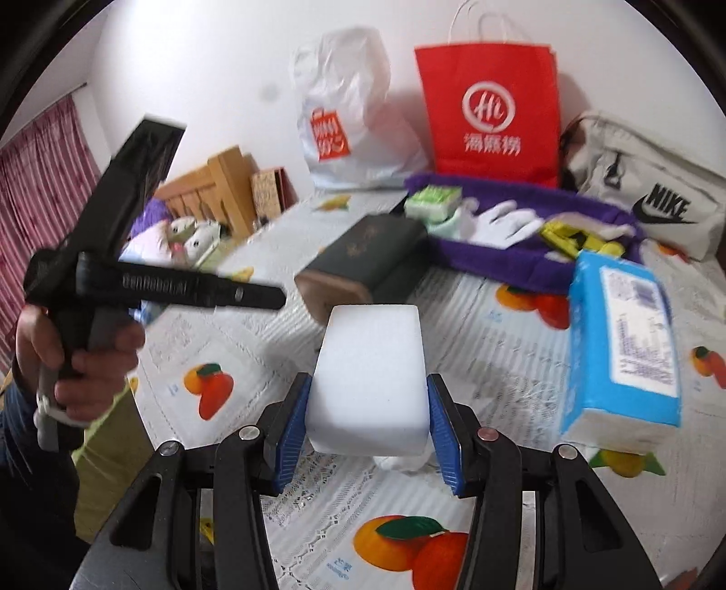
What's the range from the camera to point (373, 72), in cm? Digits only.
33.7
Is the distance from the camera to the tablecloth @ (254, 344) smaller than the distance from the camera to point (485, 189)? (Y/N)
Y
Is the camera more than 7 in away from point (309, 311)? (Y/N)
Y
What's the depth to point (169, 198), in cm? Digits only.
124.4
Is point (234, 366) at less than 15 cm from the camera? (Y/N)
N
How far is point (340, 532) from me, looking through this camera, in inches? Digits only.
5.4
